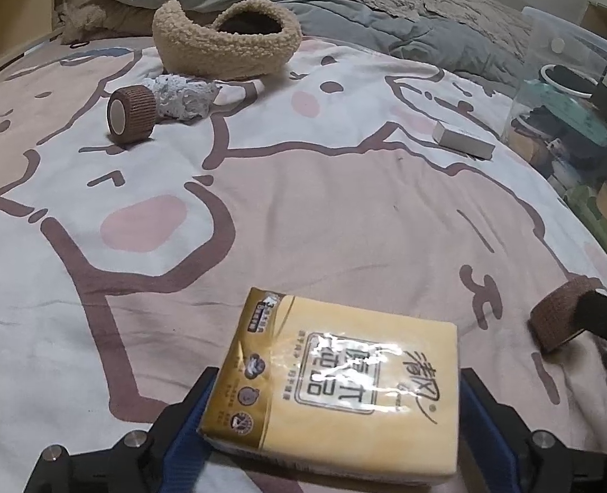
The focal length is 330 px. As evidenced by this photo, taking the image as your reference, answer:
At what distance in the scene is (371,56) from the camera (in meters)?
0.38

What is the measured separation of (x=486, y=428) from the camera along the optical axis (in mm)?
70

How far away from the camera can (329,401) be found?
0.08m

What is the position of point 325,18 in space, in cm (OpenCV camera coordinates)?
(3.2, -49.1, 57.0)

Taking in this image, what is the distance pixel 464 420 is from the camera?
0.277 feet

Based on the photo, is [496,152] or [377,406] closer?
[377,406]

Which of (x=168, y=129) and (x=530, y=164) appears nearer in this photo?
(x=168, y=129)

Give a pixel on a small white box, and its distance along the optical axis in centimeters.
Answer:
(465, 139), 27.6 centimeters

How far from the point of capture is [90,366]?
0.10 metres

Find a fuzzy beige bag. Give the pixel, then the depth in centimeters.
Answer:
[229,44], 23.0 centimeters

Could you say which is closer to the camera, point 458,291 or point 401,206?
point 458,291

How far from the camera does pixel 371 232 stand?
168 mm

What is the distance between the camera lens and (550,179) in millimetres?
290

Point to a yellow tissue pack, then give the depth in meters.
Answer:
[335,390], 0.083 meters

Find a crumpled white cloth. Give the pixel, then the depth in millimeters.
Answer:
(184, 96), 240 millimeters

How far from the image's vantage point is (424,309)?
0.441ft

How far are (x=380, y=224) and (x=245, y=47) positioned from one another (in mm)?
193

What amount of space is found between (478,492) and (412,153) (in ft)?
0.79

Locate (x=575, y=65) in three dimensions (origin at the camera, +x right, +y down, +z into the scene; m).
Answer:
(0.271, -0.206, 0.211)

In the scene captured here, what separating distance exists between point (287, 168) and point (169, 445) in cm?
16.9

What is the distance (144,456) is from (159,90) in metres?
0.27
